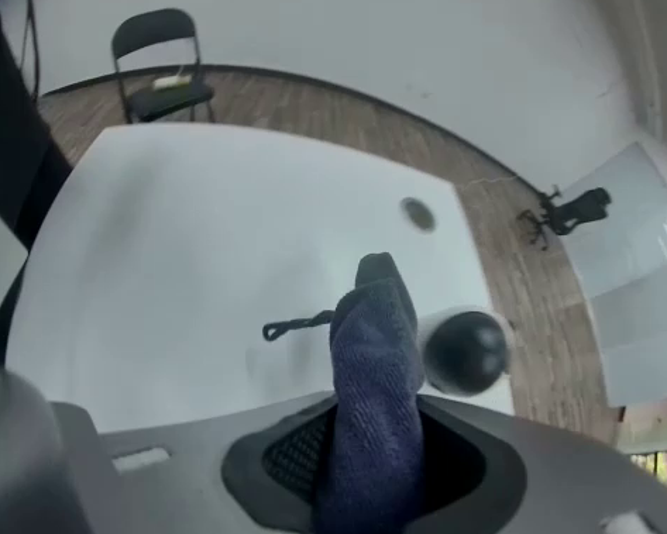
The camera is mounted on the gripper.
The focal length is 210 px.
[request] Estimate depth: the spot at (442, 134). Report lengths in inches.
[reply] Roughly 91.3in from the viewpoint.
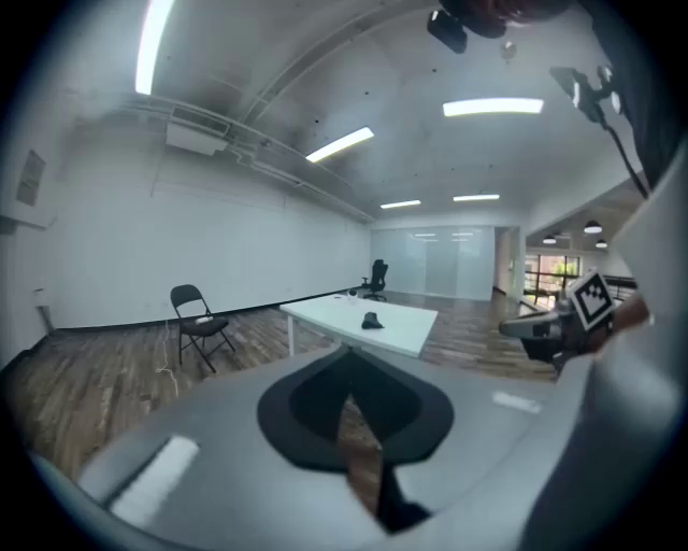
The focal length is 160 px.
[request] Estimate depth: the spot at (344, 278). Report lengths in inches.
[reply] Roughly 201.6in from the viewpoint.
